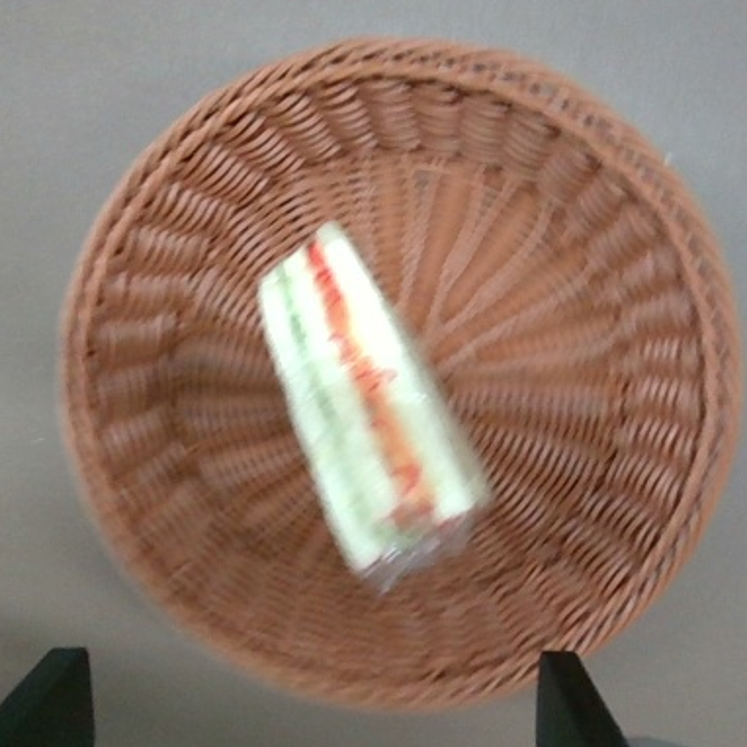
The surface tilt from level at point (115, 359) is 57°.
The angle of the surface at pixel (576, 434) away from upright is 87°.
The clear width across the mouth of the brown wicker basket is 0.272 m.
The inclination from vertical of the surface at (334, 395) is 47°.
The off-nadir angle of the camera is 10°.
